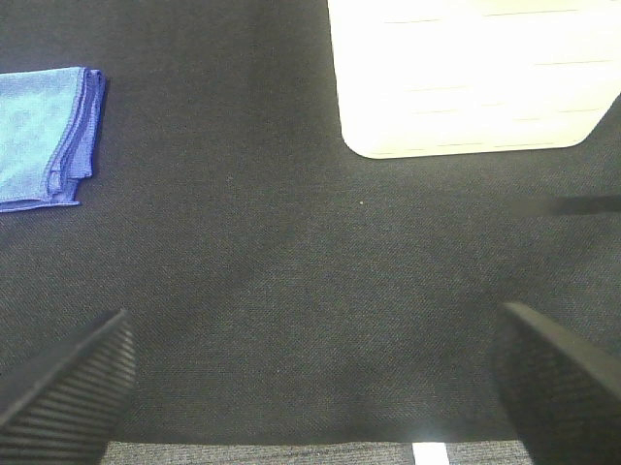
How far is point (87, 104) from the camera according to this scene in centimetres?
46.2

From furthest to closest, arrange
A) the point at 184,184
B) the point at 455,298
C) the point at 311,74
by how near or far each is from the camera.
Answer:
1. the point at 311,74
2. the point at 184,184
3. the point at 455,298

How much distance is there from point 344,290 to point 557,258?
16.5 centimetres

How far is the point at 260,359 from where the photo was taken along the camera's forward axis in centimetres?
33.8

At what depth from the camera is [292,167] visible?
1.412 feet

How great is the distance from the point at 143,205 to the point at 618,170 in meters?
0.406

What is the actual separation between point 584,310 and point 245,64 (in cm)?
38.0

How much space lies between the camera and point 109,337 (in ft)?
0.327

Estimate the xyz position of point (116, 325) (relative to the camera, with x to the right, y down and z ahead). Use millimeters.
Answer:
(-41, 23, 103)

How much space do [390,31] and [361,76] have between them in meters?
0.043

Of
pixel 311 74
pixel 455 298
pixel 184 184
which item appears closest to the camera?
pixel 455 298

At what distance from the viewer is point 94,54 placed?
51.9 centimetres

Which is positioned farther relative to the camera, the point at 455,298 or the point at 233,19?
the point at 233,19

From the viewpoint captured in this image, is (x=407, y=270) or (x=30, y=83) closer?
(x=407, y=270)

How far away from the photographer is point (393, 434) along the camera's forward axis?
31.0 cm

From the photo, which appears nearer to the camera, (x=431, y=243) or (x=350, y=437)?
(x=350, y=437)

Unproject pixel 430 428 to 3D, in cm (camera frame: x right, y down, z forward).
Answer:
(7.6, 13.6, 31.2)

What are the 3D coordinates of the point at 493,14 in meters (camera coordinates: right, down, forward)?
(0.111, -0.123, 0.298)

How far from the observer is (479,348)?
338 mm

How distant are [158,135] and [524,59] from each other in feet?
1.028

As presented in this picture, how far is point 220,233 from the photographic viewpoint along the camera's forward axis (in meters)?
0.395

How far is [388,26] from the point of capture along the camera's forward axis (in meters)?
0.302

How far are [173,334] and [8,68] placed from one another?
360 millimetres
